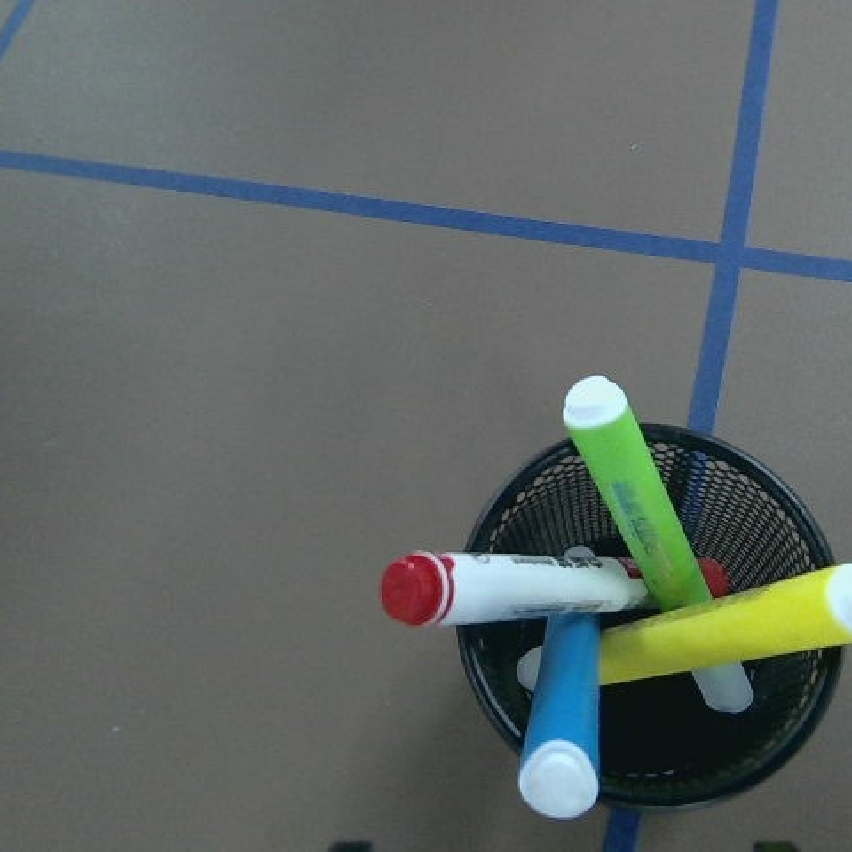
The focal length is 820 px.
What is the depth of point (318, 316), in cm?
35.1
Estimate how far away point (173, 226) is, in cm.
38.0
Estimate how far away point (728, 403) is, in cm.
31.1
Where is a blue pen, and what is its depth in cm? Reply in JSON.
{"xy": [561, 744], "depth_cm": 16.2}
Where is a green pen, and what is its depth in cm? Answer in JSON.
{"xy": [604, 430], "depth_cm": 19.0}
